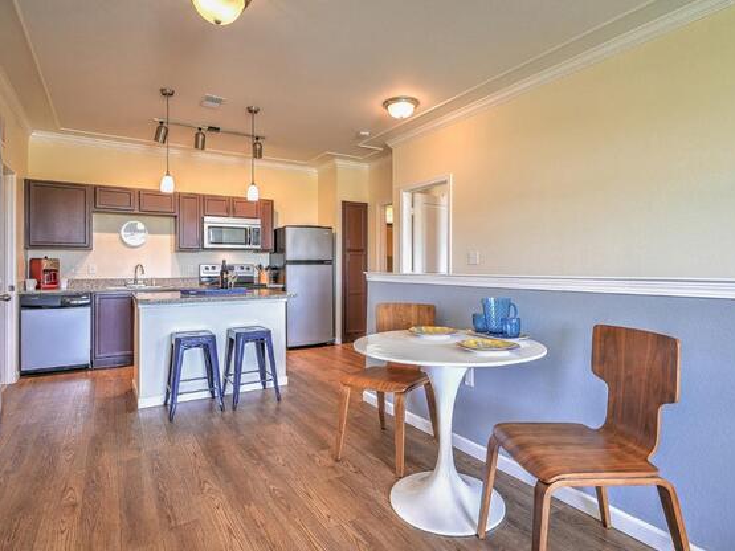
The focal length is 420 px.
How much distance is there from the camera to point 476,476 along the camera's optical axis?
232 cm

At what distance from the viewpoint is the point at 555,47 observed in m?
2.95

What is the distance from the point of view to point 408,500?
2052 mm

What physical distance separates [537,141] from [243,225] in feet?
12.6

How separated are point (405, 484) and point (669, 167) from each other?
2.51 metres

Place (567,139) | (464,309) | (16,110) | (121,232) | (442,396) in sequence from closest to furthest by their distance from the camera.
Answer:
(442,396), (464,309), (567,139), (16,110), (121,232)

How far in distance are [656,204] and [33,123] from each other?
583 centimetres

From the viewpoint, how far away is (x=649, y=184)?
9.11 feet

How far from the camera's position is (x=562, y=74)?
10.7 ft

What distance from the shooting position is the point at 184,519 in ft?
6.18

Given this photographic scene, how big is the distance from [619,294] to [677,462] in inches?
28.2

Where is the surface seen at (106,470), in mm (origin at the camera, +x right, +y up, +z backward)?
(-1459, -1092, -2292)

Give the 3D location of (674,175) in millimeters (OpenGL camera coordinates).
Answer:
(1917, 625, -2654)

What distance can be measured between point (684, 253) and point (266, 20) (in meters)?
2.97

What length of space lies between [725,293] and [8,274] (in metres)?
5.30

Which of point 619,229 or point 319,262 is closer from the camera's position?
point 619,229

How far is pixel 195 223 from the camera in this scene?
5.36m

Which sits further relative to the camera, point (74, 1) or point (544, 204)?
point (544, 204)

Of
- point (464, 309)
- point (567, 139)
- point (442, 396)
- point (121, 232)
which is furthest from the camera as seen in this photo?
point (121, 232)

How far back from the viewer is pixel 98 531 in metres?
1.77

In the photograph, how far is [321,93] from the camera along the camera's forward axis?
12.2 ft

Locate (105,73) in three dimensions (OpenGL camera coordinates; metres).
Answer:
(-2.09, 1.61, -3.26)

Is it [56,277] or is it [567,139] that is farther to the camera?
[56,277]
